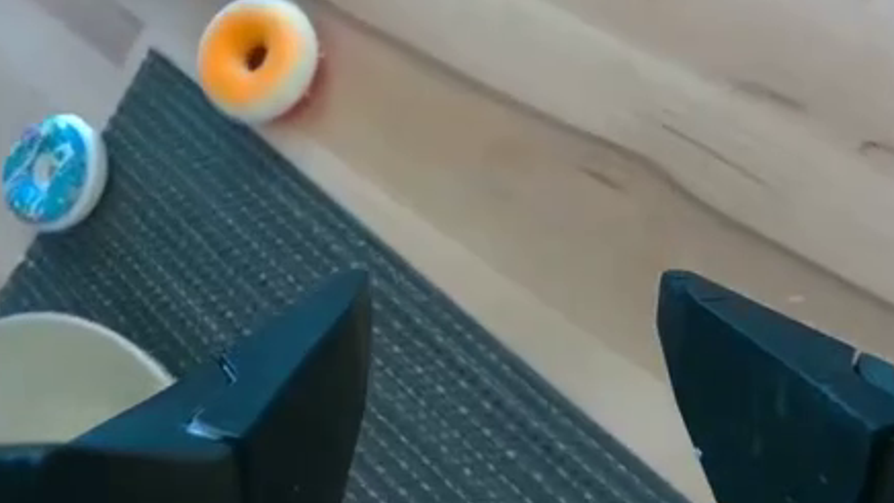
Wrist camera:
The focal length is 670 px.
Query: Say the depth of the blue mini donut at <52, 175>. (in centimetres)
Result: I'd say 28.1 centimetres.
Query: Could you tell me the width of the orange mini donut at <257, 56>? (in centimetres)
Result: 4.8 centimetres or so.
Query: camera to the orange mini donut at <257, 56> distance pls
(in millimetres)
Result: Its depth is about 255 millimetres.
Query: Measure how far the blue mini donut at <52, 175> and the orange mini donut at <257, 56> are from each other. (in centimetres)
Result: Just about 10.9 centimetres.
